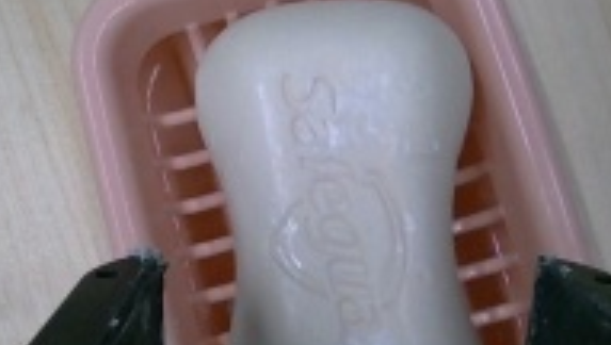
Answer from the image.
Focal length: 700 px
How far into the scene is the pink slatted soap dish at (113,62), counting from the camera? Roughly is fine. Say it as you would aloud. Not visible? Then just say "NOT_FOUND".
fourteen centimetres

